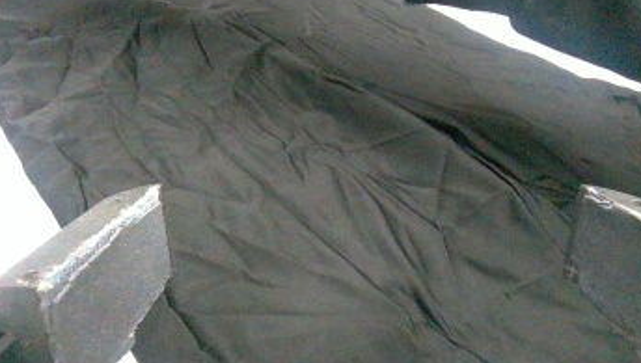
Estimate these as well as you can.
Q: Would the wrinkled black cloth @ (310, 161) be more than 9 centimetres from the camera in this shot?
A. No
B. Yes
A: B. Yes
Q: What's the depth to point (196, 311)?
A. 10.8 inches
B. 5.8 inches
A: B. 5.8 inches
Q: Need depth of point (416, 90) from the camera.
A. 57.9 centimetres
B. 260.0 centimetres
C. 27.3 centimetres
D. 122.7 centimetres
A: C. 27.3 centimetres
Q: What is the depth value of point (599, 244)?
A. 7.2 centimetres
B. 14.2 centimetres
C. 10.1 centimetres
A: A. 7.2 centimetres
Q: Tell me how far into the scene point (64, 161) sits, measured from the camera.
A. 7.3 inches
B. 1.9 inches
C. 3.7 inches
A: A. 7.3 inches
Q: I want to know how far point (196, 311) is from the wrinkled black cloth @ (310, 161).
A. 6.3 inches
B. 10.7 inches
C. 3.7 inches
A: C. 3.7 inches
